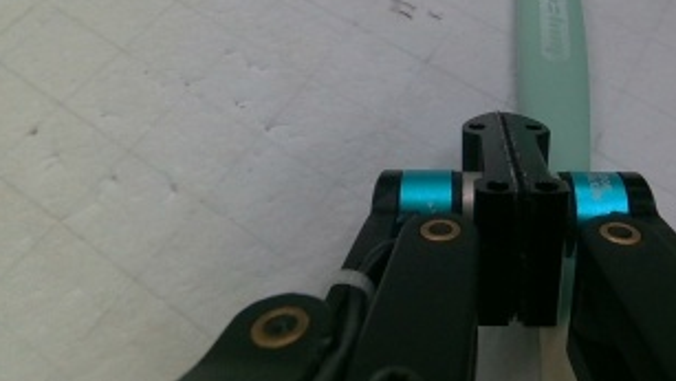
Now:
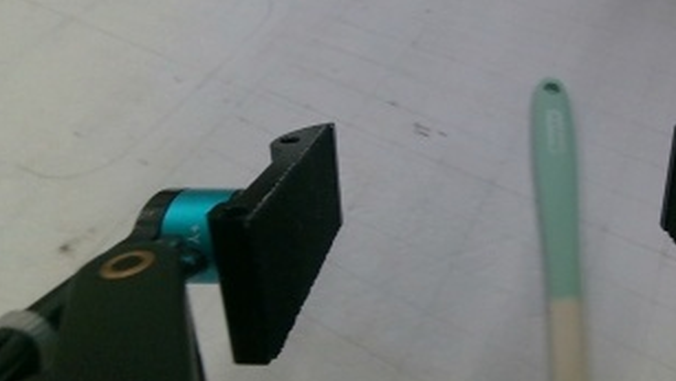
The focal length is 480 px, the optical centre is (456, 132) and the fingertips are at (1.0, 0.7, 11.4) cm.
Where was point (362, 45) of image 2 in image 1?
out of view
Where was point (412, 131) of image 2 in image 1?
[388, 7]
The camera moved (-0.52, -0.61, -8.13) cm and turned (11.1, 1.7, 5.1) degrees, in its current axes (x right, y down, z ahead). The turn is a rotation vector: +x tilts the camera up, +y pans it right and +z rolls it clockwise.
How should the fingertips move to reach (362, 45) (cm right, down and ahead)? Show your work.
Match in image 1: out of view, so can't triangulate
Depth ≈ 25.4 cm
Right of the camera = (x - centre x) * depth / focal length = (362 - 456) * 25.4 / 480 = -5.0 cm
Down from the camera = (y - centre y) * depth / focal length = (45 - 132) * 25.4 / 480 = -4.6 cm
Offset = (right, down, depth) - fingertips = (-5.0, -4.6, 25.4) - (1.0, 0.7, 11.4) = (-6.0, -5.3, 14.0) cm
Between the fingers? no
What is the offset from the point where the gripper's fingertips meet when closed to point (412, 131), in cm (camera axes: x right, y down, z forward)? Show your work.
Match in image 1: (388, 7)
Lens distortion: small
Without the rotation = (388, 7) rotated by (-11.1, -1.7, -5.1) degrees = (369, 109)
Shift in x = 369 - 412 = -43 px
Pixels from centre = 369 - 456 = -87 px
Depth = (focal length * move right - pixels from centre * move ahead) / shift = (480 * (-0.52) - (-87) * (-8.13)) / (-43) = (-249.6 - 707.31) / (-43) = -956.91 / (-43) = 22.3 cm
Right of the camera = (x - centre x) * depth / focal length = (412 - 456) * 22.3 / 480 = -2.0 cm
Down from the camera = (y - centre y) * depth / focal length = (131 - 132) * 22.3 / 480 = 0.0 cm
Offset = (right, down, depth) - fingertips = (-2.0, 0.0, 22.3) - (1.0, 0.7, 11.4) = (-3.0, -0.7, 10.9) cm
Between the fingers? no
